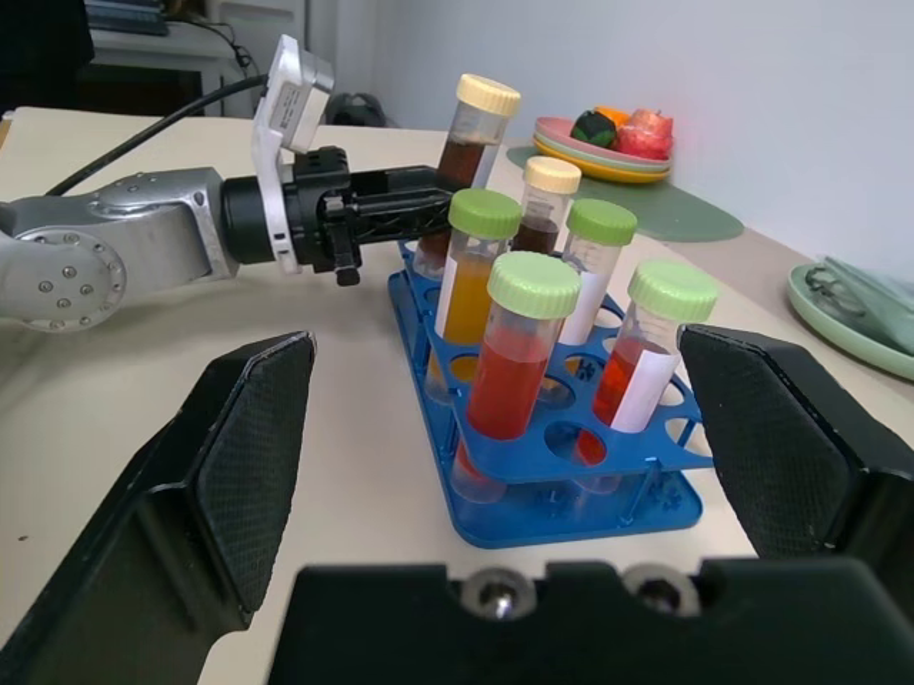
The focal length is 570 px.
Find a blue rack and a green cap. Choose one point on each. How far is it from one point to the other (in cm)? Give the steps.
Blue rack: pixel (544, 507), depth ~ 25.5 cm
Green cap: pixel (531, 284), depth ~ 19.5 cm
Offset in the image plane ~ 9.5 cm
Depth offset = 25.5 - 19.5 = 6.0 cm
Distance = sqrt(offset in the image plane**2 + depth offset**2) = sqrt(9.5**2 + 6.0**2) = 11.2 cm
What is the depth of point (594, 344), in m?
0.305
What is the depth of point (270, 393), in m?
0.083
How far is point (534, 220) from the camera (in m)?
0.337
